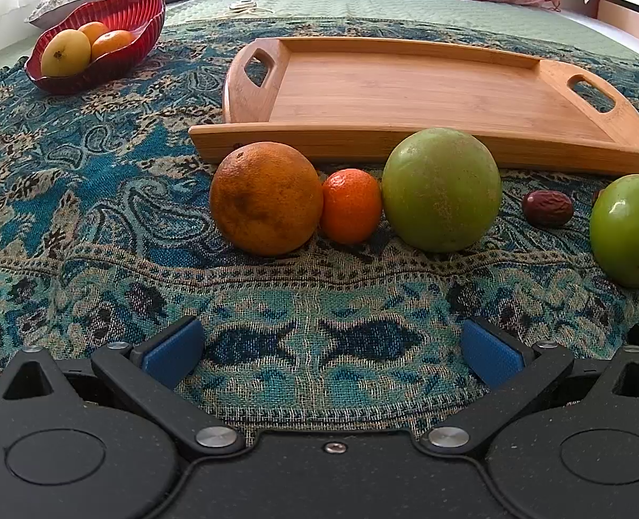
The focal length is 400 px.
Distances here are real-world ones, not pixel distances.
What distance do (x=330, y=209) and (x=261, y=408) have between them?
9.3 cm

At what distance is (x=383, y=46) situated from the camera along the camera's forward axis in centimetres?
40.4

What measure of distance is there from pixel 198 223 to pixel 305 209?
0.216 ft

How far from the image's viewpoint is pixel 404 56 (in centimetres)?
39.9

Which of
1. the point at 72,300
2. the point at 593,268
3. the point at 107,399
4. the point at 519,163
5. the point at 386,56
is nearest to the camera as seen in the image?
the point at 107,399

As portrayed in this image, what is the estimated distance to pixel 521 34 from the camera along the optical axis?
0.654 meters

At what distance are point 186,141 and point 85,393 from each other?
22.0 centimetres

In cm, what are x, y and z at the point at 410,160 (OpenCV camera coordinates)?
(3.9, -4.2, 16.4)

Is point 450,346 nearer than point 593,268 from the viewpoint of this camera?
Yes

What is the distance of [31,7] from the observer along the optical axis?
0.930 meters

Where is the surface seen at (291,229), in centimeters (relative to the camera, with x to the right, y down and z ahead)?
(-1.2, -1.3, 16.7)

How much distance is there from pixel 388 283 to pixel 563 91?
13.79 inches

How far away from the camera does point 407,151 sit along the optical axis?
6.54 inches

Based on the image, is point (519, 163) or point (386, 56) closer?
point (519, 163)

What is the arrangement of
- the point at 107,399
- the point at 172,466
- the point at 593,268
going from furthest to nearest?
the point at 593,268 → the point at 107,399 → the point at 172,466

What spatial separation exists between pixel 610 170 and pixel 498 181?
150mm

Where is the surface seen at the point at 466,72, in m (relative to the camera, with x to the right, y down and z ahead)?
(0.157, -0.198, 0.369)

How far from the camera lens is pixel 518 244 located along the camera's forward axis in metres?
0.187

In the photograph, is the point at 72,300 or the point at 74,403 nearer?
the point at 74,403

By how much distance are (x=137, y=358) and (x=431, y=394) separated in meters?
0.096

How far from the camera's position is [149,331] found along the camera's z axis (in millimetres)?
148

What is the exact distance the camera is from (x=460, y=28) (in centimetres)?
57.7

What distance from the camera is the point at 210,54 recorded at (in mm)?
435
